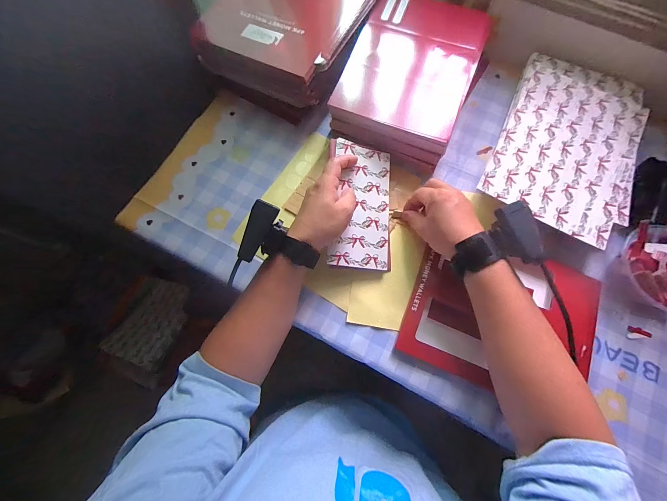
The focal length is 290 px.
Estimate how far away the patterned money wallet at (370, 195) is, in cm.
39.7
